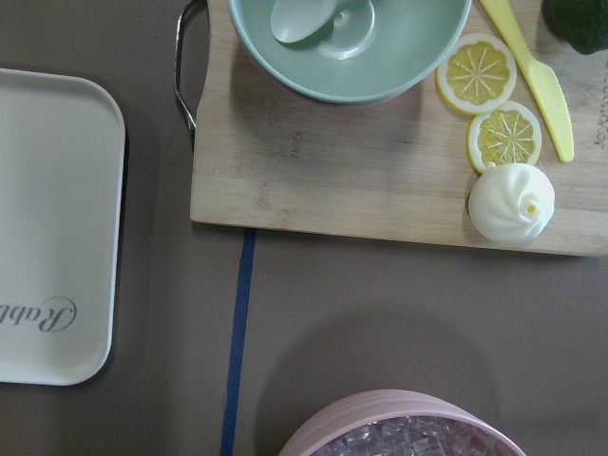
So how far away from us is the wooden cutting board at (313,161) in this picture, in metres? 0.319 metres.
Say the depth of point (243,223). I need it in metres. 0.319 metres.
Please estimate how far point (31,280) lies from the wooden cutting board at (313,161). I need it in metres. 0.223 metres.
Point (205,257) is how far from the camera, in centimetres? 33.0 centimetres.
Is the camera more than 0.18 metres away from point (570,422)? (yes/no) Yes.
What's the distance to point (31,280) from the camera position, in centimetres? 32.0 centimetres.
